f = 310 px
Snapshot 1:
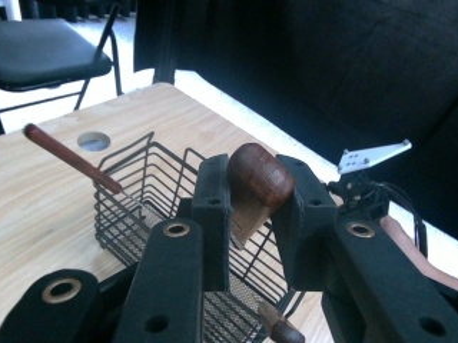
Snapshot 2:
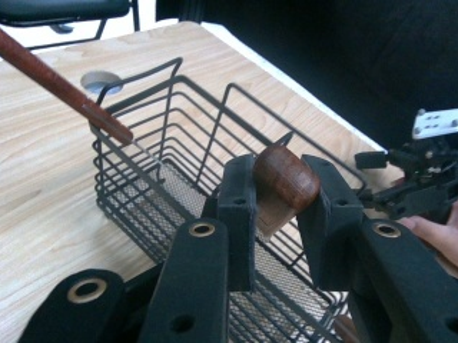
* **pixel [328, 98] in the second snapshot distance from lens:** 1320 mm
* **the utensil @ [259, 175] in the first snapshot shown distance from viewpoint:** 87 mm
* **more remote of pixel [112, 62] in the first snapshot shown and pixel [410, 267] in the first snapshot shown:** pixel [112, 62] in the first snapshot shown
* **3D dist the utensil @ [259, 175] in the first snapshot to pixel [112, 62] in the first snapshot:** 1129 mm
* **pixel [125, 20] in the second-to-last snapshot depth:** 2322 mm
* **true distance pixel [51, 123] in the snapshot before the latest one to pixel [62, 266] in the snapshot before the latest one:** 262 mm
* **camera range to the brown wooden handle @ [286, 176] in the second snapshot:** 85 mm
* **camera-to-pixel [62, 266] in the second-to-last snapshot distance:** 335 mm
